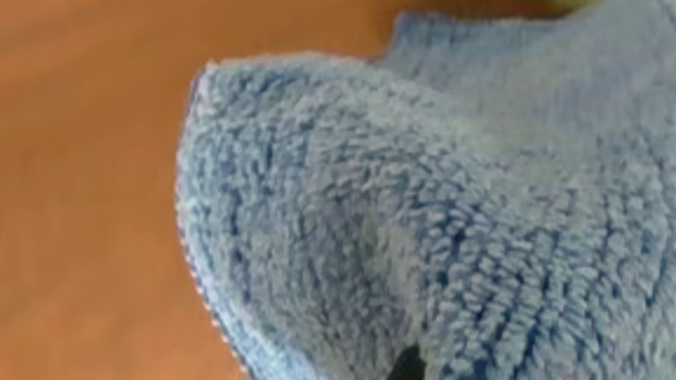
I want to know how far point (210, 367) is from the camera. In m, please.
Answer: About 0.324 metres.
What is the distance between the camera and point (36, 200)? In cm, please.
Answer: About 33.9 centimetres.
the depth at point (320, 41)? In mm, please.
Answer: About 309 millimetres.
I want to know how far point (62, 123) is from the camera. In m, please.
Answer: About 0.336 metres.
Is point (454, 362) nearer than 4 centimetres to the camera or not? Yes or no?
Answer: No.
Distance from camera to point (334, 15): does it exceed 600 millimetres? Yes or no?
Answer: No.
